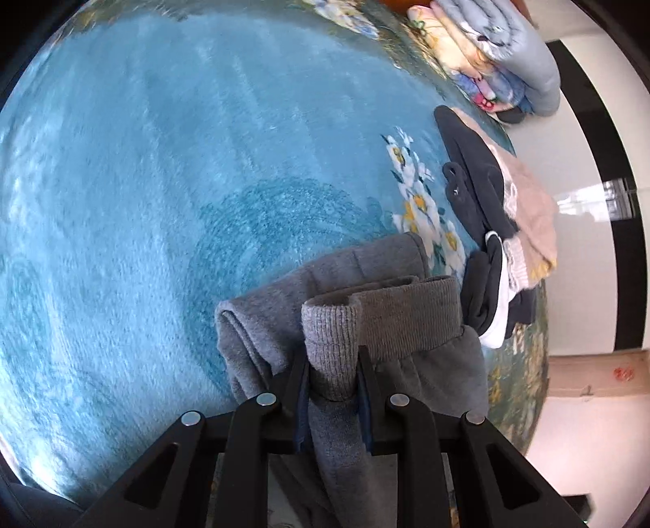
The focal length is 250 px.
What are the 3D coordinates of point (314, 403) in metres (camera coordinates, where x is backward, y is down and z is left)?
(-0.106, 0.056, 0.007)

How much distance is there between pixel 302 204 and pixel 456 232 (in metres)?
0.257

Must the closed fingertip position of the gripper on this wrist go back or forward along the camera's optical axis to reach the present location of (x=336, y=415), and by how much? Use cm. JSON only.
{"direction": "back", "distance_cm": 2.7}

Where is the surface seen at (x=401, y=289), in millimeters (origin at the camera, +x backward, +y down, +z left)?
(-145, 4, -43)

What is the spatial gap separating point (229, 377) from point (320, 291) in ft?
0.239

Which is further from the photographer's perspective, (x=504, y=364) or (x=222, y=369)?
(x=504, y=364)

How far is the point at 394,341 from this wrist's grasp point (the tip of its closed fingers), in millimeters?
39

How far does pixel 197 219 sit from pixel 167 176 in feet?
0.128

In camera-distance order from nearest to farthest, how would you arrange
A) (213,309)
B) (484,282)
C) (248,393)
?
(248,393) → (213,309) → (484,282)

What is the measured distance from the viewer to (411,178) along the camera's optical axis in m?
0.284

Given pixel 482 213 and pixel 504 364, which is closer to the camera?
pixel 482 213

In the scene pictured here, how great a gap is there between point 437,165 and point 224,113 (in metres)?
0.315

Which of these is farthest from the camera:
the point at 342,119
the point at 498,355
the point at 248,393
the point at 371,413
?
the point at 498,355

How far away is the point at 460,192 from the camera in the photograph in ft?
1.022

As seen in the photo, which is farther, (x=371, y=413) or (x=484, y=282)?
(x=484, y=282)

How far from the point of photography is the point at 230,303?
0.119m

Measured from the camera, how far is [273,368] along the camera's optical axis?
115 mm

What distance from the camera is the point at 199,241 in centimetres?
13.8

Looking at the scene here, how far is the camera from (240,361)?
0.114 m

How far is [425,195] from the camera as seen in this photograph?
11.68 inches

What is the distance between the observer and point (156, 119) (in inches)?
4.76

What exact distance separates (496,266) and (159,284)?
0.385 m

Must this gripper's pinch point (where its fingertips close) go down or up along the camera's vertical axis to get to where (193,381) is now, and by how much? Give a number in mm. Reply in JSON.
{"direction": "down", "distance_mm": 23}

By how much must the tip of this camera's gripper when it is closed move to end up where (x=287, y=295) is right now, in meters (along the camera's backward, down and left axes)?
(-0.005, -0.028, 0.023)

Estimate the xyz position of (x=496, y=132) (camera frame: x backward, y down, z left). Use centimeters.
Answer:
(-75.8, -66.1, -72.9)

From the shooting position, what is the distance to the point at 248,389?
0.113m

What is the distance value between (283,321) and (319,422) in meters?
0.053
